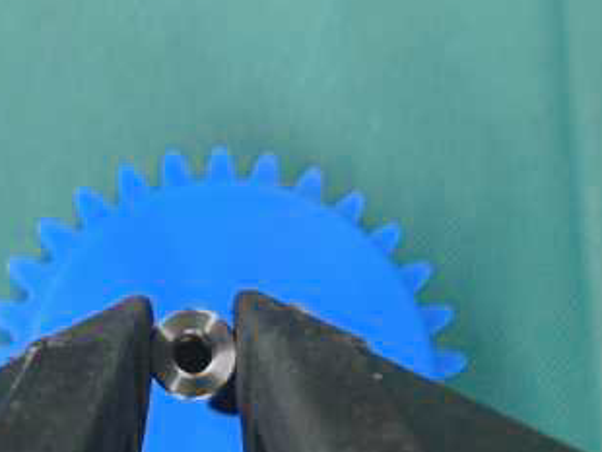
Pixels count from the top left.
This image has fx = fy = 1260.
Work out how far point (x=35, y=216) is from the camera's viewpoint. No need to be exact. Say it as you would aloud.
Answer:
Nine inches.
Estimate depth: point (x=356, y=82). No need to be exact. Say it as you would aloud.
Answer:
Ten inches.
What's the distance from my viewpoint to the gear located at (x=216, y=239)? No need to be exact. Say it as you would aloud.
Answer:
Nine inches.
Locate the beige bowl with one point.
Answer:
Not in view.
